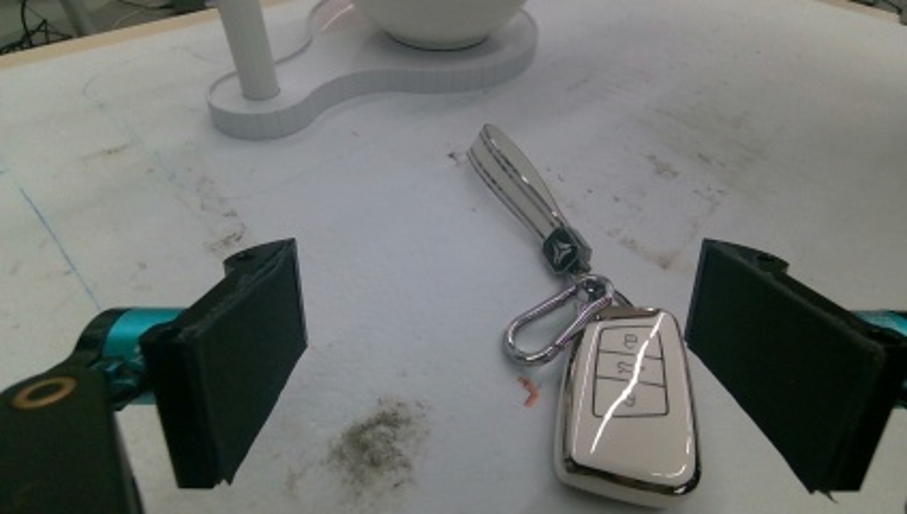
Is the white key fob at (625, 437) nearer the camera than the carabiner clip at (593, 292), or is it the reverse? The white key fob.
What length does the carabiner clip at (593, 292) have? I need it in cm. Roughly 4.6 cm.
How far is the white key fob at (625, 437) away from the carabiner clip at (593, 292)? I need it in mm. Roughly 55 mm.
